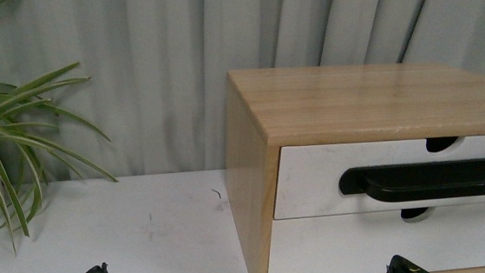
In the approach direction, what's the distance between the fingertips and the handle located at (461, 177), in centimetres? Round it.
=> around 20 centimetres
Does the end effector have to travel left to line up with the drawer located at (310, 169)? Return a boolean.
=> false
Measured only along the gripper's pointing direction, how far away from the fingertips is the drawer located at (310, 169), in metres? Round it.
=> around 0.20 metres
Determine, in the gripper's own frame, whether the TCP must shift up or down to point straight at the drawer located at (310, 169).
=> down
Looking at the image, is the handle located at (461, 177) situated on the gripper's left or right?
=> right
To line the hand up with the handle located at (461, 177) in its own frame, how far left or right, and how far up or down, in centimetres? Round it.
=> right 22 centimetres, down 8 centimetres
